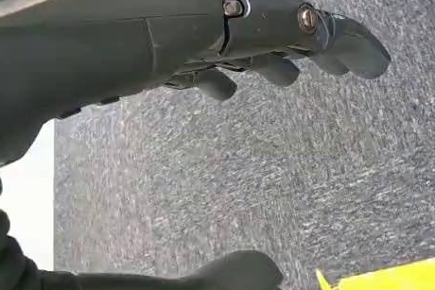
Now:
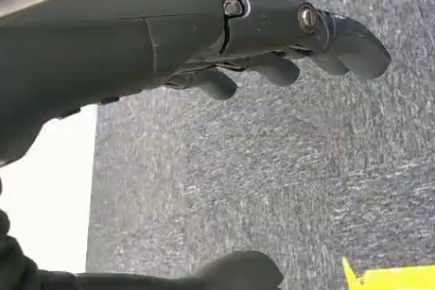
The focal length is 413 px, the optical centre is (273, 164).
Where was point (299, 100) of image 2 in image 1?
[258, 121]
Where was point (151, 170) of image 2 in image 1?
[116, 206]
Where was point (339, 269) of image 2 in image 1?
[314, 282]
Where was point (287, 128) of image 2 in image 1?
[249, 150]
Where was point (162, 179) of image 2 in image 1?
[128, 215]
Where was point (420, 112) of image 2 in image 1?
[373, 121]
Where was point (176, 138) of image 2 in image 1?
[139, 171]
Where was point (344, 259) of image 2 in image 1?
[318, 271]
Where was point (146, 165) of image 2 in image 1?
[109, 202]
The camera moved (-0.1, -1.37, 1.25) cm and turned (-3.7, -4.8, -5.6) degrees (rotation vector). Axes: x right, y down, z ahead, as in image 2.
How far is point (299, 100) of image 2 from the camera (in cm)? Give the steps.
In image 1: (258, 121)
Lens distortion: small
Without the rotation = (258, 121) rotated by (3.7, 4.8, 5.6) degrees = (298, 94)
Parallax in y = 94 - 100 = -6 px, too small to triangulate
Estimated depth ~ 89.8 cm
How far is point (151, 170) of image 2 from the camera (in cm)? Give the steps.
In image 1: (116, 206)
Lens distortion: small
Without the rotation = (116, 206) rotated by (3.7, 4.8, 5.6) degrees = (153, 165)
Parallax in y = 165 - 170 = -5 px, too small to triangulate
Estimated depth ~ 130.1 cm
